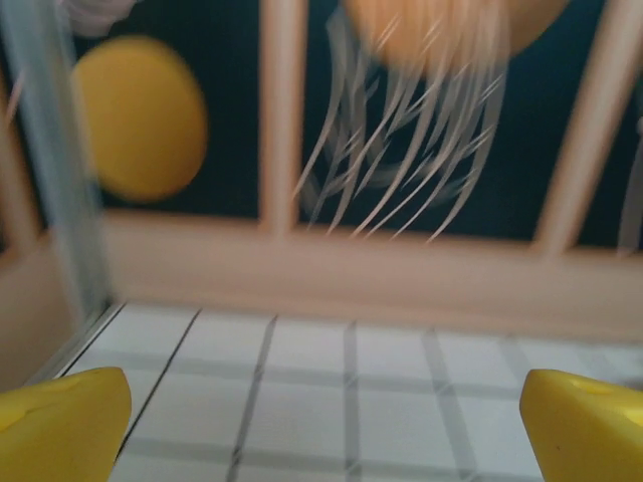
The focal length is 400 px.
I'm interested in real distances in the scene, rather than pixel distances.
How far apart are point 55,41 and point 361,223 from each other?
39.5 cm

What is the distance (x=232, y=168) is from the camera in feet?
1.59

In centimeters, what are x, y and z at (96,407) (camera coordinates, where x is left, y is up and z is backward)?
(4.6, -3.4, -8.2)

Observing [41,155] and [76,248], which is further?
[76,248]

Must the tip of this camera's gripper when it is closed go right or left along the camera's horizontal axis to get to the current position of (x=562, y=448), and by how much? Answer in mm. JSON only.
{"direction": "right", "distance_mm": 48}

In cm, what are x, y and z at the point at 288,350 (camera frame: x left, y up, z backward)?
(3.6, -12.6, -46.4)

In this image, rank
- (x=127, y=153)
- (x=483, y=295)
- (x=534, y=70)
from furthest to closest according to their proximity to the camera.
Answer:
(x=483, y=295), (x=127, y=153), (x=534, y=70)

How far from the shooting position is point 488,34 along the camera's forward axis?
0.41 meters

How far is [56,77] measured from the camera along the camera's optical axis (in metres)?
0.43

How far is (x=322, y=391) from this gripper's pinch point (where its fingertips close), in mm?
339

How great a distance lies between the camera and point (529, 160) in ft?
1.50

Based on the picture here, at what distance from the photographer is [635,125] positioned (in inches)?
17.16

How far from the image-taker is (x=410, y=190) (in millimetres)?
482

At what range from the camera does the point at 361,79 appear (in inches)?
17.09

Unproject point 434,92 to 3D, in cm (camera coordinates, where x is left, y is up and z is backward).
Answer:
(-12.6, 16.5, -43.5)

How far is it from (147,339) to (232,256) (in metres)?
0.14

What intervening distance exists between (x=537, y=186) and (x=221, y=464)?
1.469 feet

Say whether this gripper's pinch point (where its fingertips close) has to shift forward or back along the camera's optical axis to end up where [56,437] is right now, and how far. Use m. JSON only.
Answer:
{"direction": "back", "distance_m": 0.024}

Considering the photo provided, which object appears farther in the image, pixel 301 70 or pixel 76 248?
pixel 76 248

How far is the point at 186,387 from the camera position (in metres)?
0.40

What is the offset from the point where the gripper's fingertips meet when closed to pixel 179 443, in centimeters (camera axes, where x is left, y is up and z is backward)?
(12.4, -14.1, -25.2)

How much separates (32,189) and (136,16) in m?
0.22

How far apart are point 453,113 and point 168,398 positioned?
1.397ft

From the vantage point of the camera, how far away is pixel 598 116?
435 mm

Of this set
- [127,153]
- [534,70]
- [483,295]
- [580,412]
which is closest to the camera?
[580,412]

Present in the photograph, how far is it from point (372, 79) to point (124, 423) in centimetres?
42.0

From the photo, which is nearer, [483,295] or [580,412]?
[580,412]
